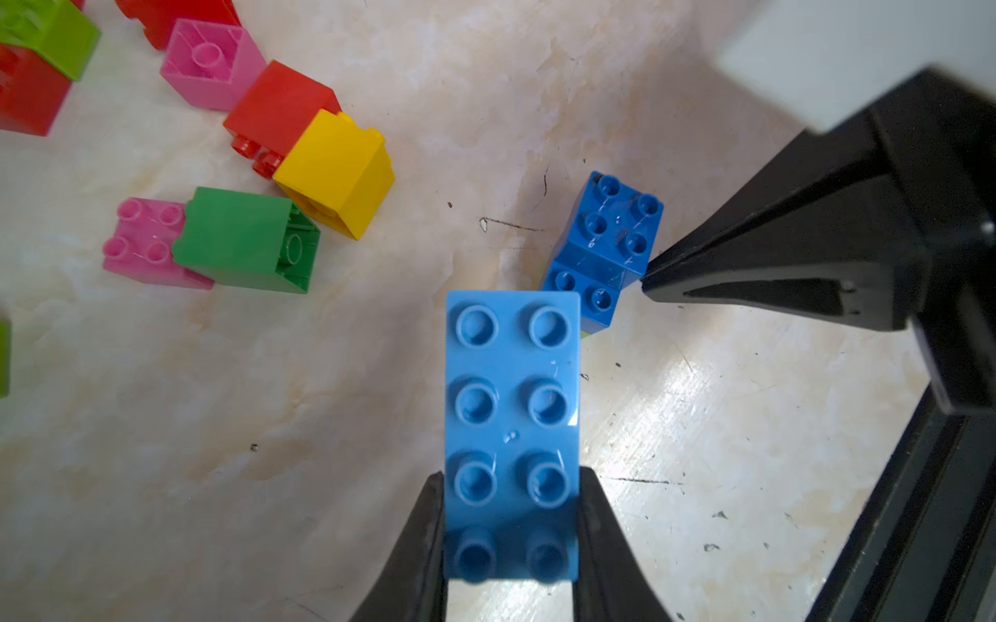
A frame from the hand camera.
Which of the two gets the larger horizontal pixel coordinate, the green brick seen at (247,240) or the long light-blue lego brick seen at (513,335)?
the long light-blue lego brick
Which would survive longer if the image were gradually cropped from the left: the green brick seen at (247,240) or the long light-blue lego brick seen at (513,335)?
the long light-blue lego brick
If the long light-blue lego brick seen at (513,335) and the green brick seen at (247,240) were towed in a line straight toward the camera, would the green brick seen at (247,240) be in front?
no
